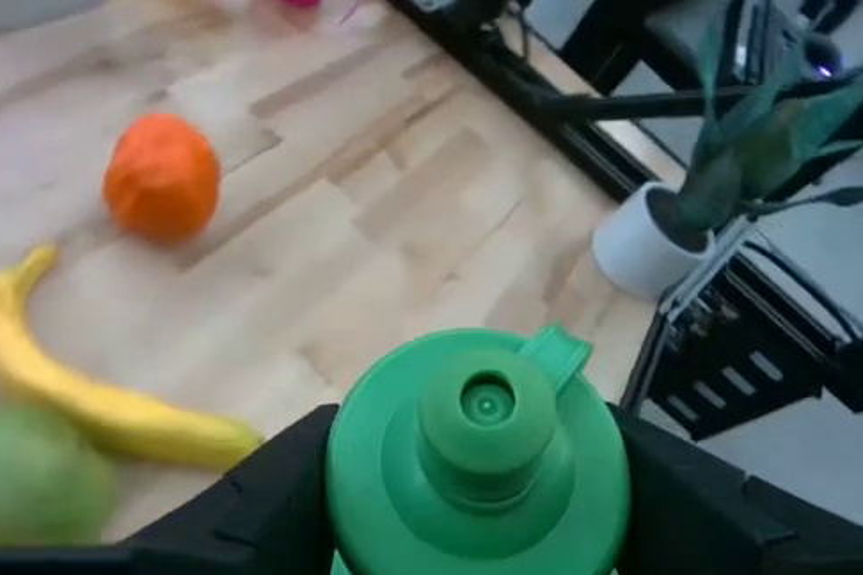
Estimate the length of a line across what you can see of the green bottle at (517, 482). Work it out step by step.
True size: about 4.4 cm
Edges: (327, 482), (627, 482)
Size in the image = 627 - 327 = 300 px
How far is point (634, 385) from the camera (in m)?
0.52
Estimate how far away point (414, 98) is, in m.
0.58
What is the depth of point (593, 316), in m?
0.54
